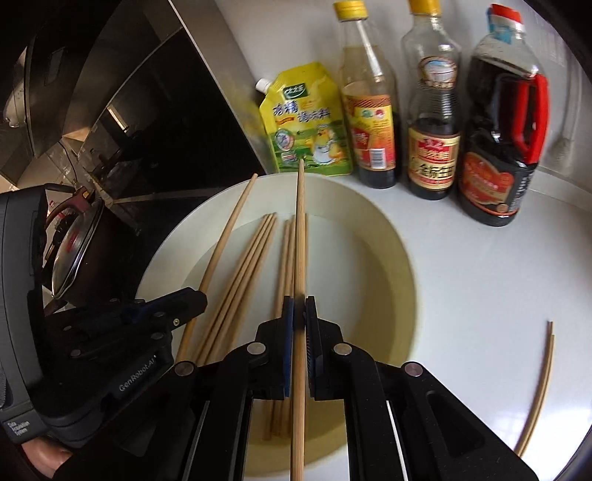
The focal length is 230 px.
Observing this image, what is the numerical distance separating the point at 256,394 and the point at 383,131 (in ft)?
0.854

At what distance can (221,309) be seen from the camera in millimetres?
236

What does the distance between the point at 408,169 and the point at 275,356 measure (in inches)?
10.79

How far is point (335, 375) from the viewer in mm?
70

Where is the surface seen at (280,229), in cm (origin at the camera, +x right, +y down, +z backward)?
(-2.0, -2.8, -27.6)

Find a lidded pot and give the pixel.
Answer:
(77, 252)

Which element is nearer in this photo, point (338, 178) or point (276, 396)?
point (276, 396)

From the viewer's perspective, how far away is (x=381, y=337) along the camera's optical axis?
0.575 ft

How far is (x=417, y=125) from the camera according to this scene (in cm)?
19.1

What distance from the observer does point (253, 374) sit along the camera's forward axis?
0.070 m

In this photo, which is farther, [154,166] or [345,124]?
[154,166]

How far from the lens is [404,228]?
25.2cm

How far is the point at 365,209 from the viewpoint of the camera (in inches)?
7.72

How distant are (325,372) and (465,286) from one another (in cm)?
20.5

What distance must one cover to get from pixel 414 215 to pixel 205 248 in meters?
0.279

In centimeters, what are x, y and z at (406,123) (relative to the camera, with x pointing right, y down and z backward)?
(12.7, -15.0, -21.2)

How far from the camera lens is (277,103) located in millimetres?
284
